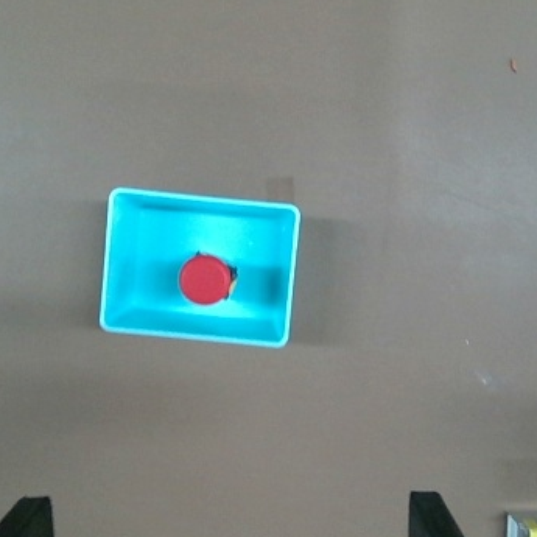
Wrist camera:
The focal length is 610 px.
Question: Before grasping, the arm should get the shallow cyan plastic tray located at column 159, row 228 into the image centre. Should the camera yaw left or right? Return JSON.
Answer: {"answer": "left"}

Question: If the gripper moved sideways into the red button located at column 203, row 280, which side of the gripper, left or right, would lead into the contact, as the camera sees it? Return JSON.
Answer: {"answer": "left"}

